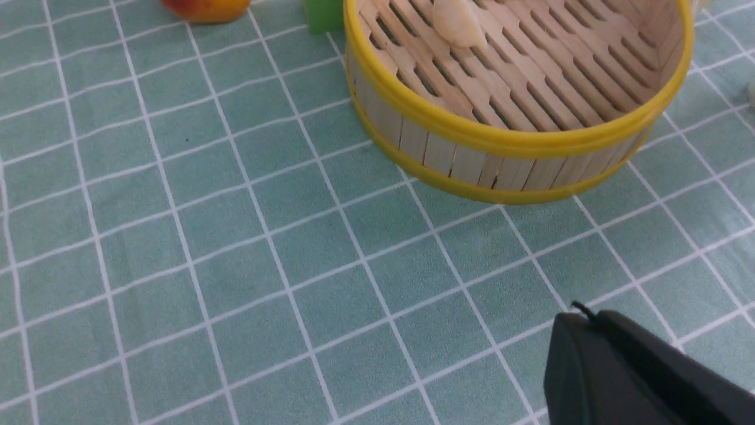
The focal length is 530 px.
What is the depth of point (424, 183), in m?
0.354
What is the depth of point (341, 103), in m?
0.385
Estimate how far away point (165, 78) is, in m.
0.392
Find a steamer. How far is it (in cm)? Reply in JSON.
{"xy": [519, 139], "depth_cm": 29.1}
